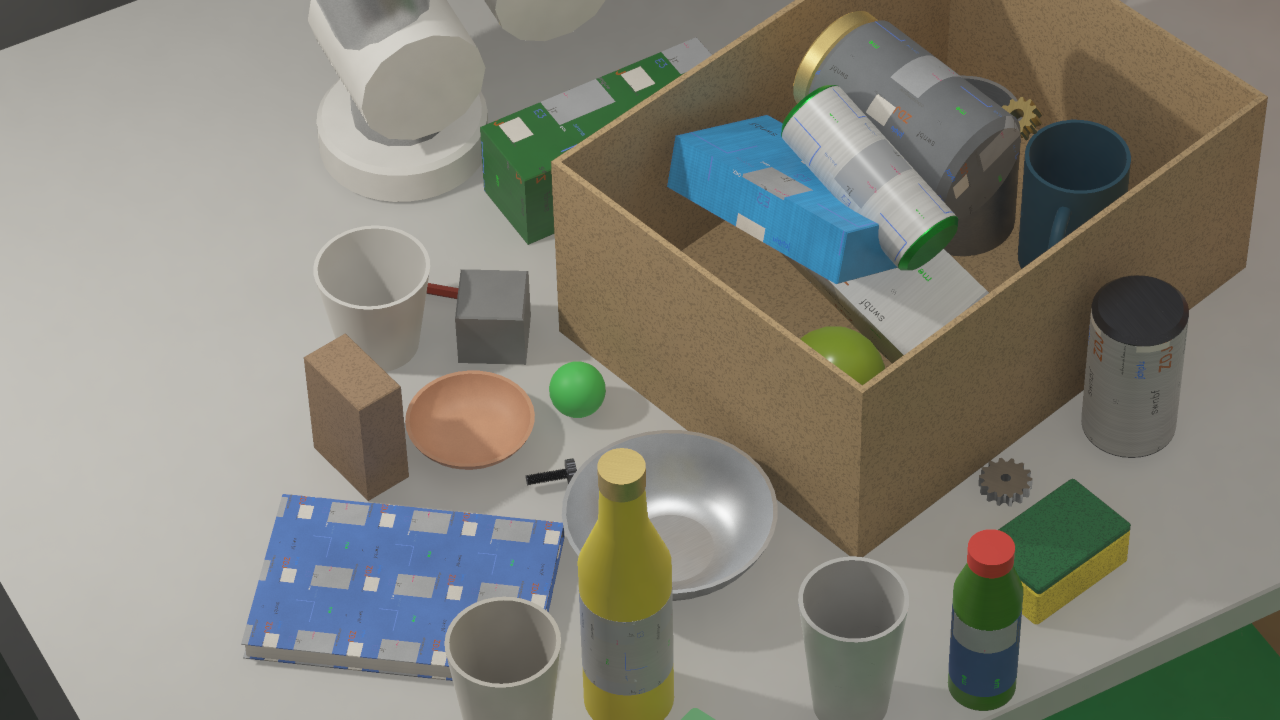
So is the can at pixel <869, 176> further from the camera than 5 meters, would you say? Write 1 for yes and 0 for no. 0
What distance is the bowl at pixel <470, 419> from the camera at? Estimated at 2.88 meters.
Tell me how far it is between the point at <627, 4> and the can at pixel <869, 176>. About 0.45 meters, straight-line.
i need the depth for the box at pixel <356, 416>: It's about 2.78 meters away.
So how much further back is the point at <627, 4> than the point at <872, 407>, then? Something like 0.49 meters.
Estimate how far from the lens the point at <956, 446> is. I'd say 2.80 meters.
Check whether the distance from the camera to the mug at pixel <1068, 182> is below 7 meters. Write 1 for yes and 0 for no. 1
